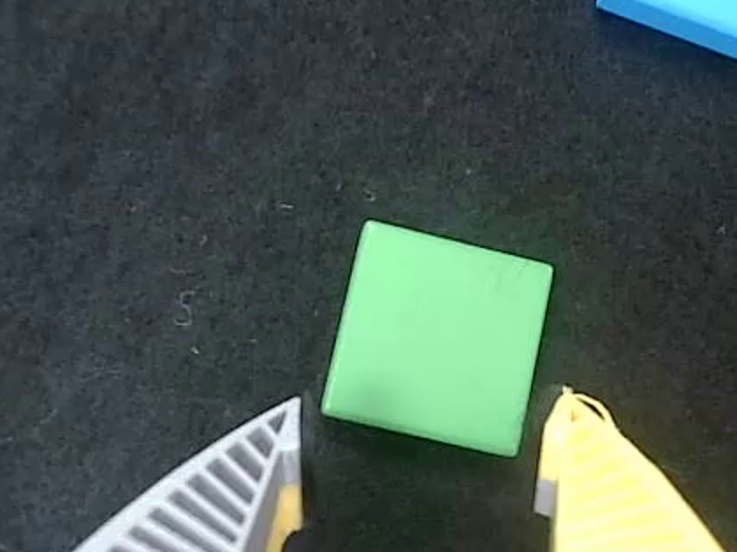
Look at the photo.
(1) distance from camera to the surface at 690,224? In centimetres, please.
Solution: 15.8 centimetres from the camera.
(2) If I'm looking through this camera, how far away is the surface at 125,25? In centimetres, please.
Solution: I'd estimate 15.1 centimetres.
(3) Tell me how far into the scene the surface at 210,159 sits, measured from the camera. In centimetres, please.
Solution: Roughly 15.0 centimetres.
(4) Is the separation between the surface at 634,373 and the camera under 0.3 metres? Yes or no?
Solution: Yes
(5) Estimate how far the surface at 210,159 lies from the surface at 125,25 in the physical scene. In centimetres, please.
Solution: The distance is about 3.0 centimetres.
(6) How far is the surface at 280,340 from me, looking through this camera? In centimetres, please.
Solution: It's about 14.6 centimetres away.
